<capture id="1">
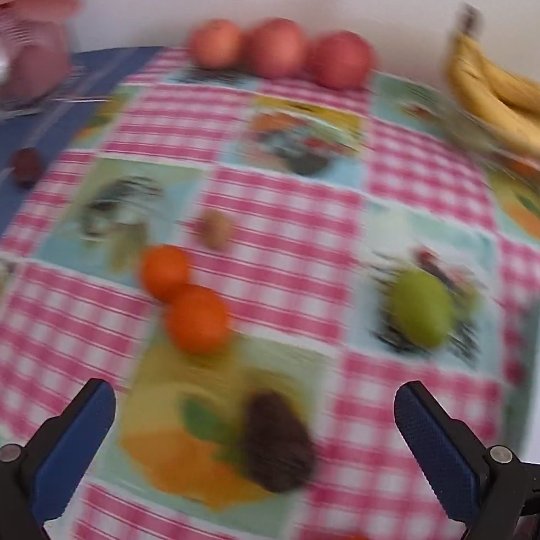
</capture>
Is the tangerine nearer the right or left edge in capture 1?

Left

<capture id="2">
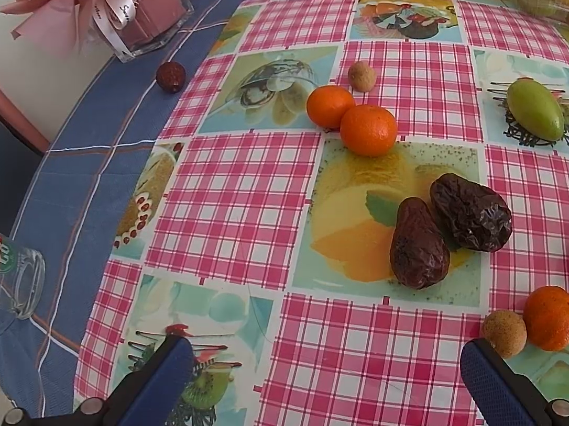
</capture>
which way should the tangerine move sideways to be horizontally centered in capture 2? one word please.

Left

